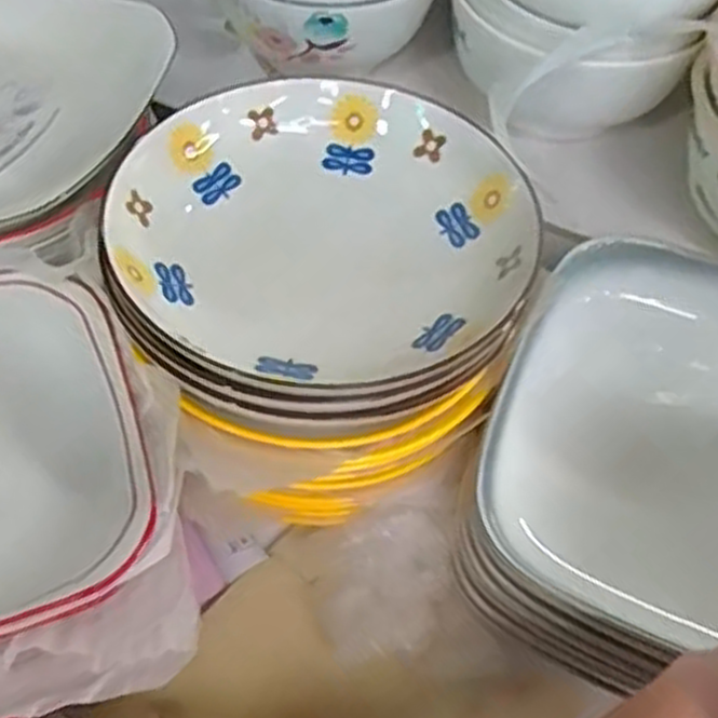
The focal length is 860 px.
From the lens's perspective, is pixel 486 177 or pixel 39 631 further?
pixel 486 177

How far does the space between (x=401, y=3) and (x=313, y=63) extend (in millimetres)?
54

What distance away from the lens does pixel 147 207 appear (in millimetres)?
392

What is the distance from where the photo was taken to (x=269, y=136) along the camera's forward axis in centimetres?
43.3

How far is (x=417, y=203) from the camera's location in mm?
425

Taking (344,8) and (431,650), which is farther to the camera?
(344,8)

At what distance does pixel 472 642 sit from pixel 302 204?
0.220 m

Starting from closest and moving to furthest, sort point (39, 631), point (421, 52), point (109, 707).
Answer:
1. point (39, 631)
2. point (109, 707)
3. point (421, 52)

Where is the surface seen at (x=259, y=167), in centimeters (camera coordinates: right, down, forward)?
(-5.0, -9.6, 43.1)

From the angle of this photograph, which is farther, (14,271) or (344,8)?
(344,8)

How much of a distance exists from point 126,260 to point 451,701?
238mm

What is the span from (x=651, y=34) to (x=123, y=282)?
10.15 inches

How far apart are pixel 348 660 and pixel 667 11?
31.4 centimetres

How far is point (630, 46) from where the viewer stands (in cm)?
40.2

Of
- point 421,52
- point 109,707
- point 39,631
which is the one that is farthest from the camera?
point 421,52

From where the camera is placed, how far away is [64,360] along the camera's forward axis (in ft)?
1.210

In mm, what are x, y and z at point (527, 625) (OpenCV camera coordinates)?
(70, 112, 368)

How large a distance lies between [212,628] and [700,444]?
9.32 inches

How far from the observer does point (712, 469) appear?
400mm

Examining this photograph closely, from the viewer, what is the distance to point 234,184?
0.425m

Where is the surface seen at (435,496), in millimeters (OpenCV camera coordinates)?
(33, 60, 384)

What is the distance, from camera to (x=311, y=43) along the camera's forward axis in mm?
449

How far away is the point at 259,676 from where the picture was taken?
15.06 inches
